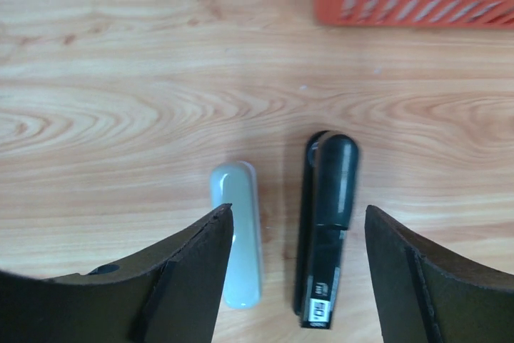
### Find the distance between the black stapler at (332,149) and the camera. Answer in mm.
199

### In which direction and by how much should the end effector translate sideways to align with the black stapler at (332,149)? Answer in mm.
right: 21

